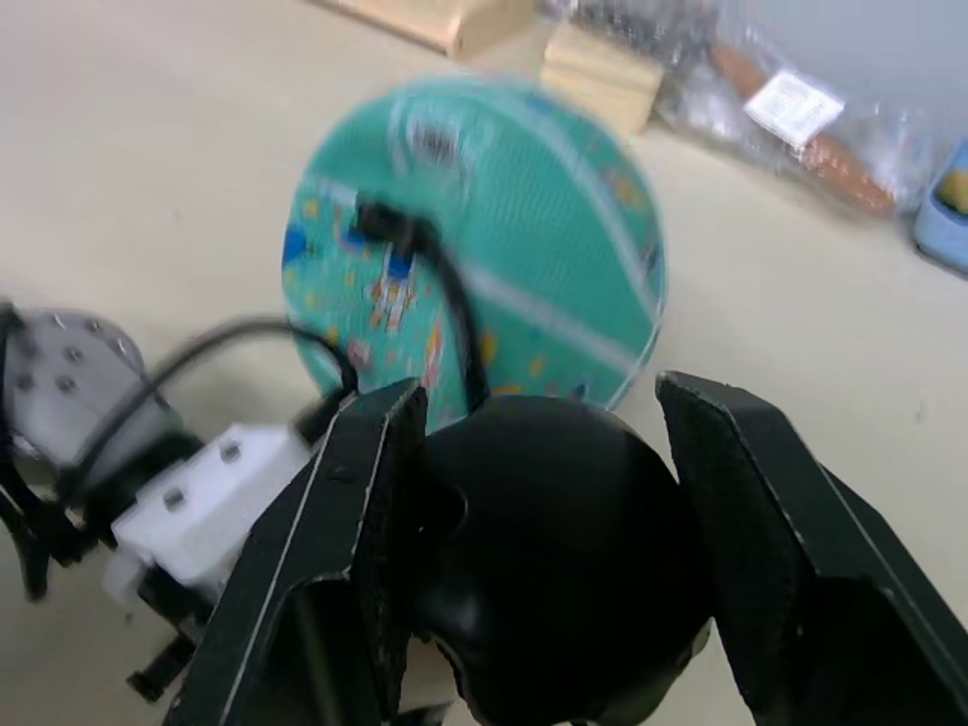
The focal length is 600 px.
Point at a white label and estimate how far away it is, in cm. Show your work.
Location: (791, 106)
Endpoints: (763, 87), (823, 128)
Span in the image = sqrt((823 - 763)^2 + (128 - 87)^2) = 73 px
Actual span ≈ 6.1 cm
Depth = focal length * actual span / span in the image = 600 * 6.1 / 73 = 50.1 cm
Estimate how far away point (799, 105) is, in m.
0.48
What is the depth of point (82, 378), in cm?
21.2
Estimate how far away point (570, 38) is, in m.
0.53
